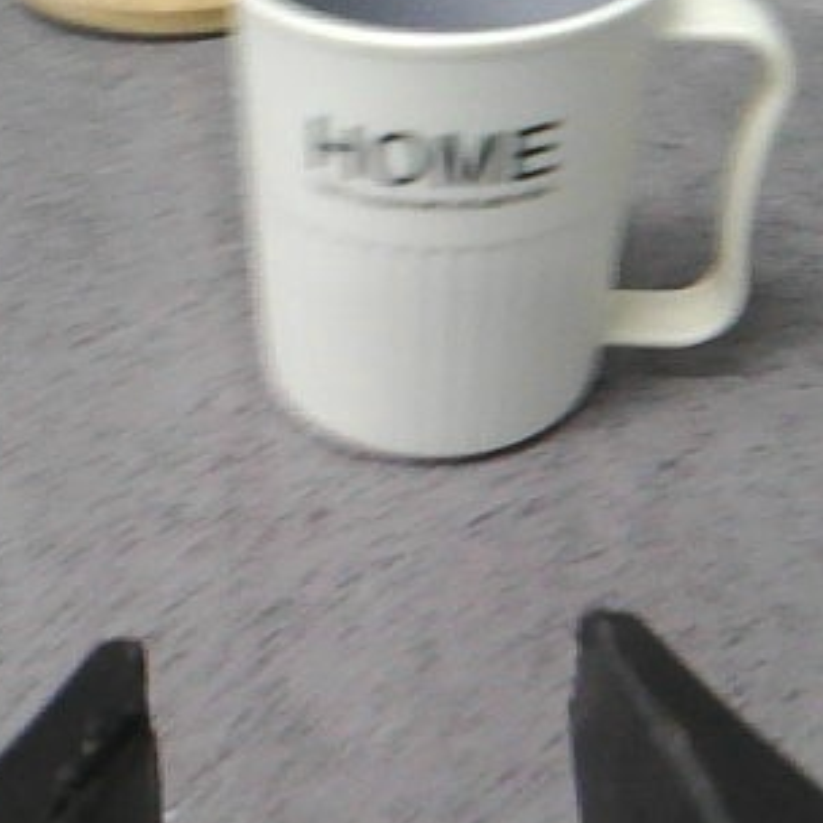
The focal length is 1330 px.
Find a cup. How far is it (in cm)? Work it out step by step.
Position in the image: (388, 307)
Edge pixels: (245, 181), (769, 144)
Span in pixels = sqrt((769 - 245)^2 + (181 - 144)^2) = 525 px
Real span: about 10.7 cm
Depth = focal length * real span / span in pixels = 1330 * 10.7 / 525 = 27.1 cm
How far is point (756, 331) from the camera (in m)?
0.324
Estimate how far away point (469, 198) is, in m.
0.245
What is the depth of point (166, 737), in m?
0.232
